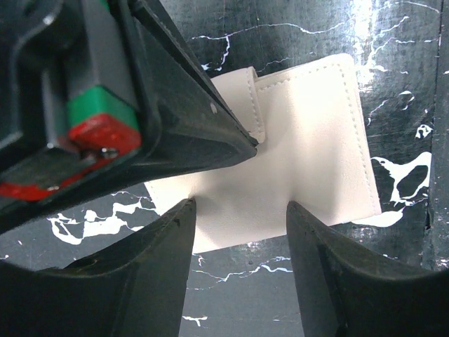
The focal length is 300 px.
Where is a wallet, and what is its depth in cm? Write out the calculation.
Location: (309, 154)
Edge pixels: (238, 70), (273, 237)
Size in pixels = √((273 - 238)² + (237 - 70)²) = 171 px
Physical size ≈ 8.1 cm
Depth = focal length · physical size / size in pixels = 300 · 8.1 / 171 = 14.2 cm
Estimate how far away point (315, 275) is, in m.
0.089
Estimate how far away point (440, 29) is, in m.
0.126
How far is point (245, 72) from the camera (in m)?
0.128
